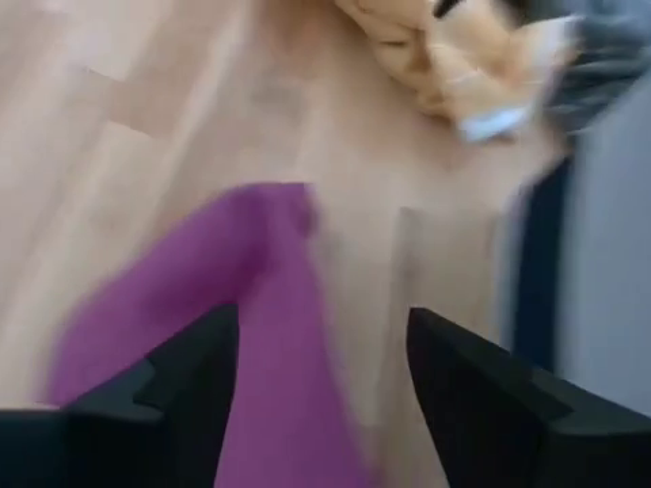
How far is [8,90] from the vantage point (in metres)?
0.265

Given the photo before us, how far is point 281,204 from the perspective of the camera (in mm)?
295

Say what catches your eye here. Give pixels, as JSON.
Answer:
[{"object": "towel", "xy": [254, 338]}]

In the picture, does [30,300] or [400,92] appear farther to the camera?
[400,92]

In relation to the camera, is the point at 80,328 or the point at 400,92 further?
the point at 400,92

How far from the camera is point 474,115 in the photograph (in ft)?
1.132

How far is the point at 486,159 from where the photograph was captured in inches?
15.91

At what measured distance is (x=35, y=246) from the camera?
23.5 centimetres

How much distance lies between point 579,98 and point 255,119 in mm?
322

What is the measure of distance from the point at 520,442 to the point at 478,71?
33.3cm

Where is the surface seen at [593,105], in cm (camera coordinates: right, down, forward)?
(25.1, -13.1, 43.8)

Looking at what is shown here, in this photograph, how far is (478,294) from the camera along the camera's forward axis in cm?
34.0

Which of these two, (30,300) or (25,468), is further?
(30,300)

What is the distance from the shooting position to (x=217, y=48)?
0.343 m

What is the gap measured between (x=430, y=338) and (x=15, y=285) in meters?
0.231

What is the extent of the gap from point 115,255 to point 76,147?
8.0 centimetres

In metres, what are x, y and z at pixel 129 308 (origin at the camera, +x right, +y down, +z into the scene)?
(-0.112, 0.037, 0.240)

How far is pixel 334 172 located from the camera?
33.6cm
